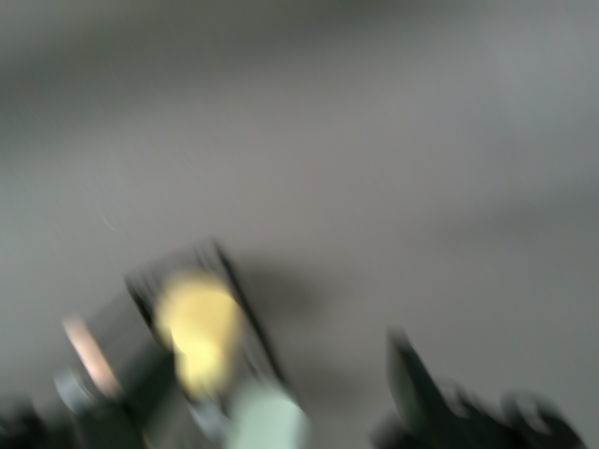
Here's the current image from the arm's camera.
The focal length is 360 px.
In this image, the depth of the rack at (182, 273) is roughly 452 mm.
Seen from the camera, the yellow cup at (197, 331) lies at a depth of 303 mm.
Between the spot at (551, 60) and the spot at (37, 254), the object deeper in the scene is the spot at (37, 254).
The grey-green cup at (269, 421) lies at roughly 351 mm from the camera.
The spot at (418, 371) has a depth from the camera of 122 mm.
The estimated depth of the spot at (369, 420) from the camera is 480 mm.
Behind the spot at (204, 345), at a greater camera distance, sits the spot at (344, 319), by 147 mm.
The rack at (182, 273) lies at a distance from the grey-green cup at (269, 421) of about 203 mm.
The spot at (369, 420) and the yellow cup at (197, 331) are 304 mm apart.
